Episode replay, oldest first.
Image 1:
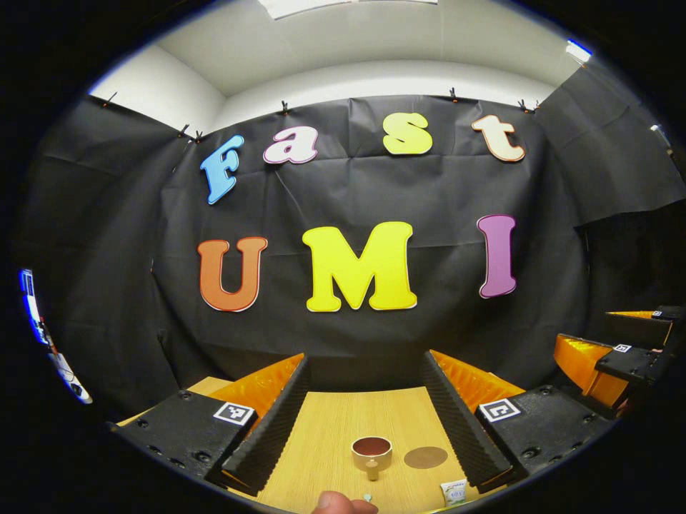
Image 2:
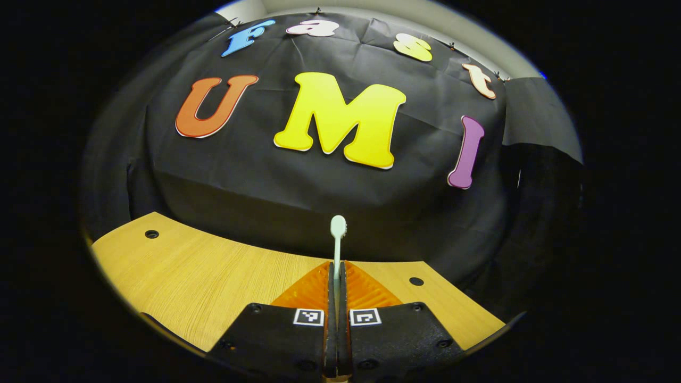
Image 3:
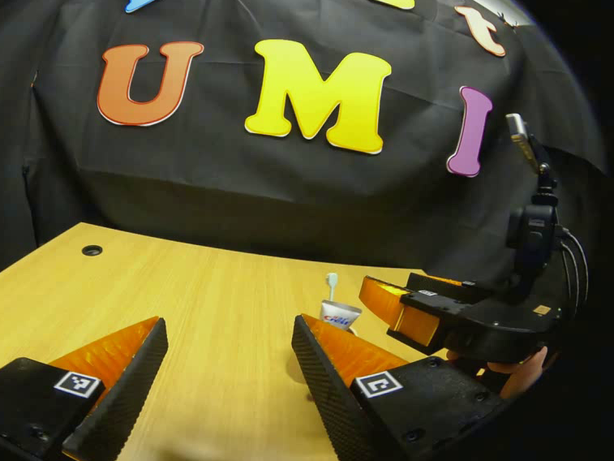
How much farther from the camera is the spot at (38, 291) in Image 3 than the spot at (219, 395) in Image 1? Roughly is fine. 6 inches
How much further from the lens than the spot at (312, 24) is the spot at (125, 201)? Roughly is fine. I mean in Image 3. roughly 4 inches
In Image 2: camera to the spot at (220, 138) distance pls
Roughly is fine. roughly 14 inches
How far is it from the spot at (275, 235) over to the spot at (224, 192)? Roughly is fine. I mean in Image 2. roughly 8 inches
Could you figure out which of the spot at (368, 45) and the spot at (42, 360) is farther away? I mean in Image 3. the spot at (368, 45)
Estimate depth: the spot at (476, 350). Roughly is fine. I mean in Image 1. roughly 23 inches
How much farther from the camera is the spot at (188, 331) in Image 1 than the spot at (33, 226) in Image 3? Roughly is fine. 8 inches
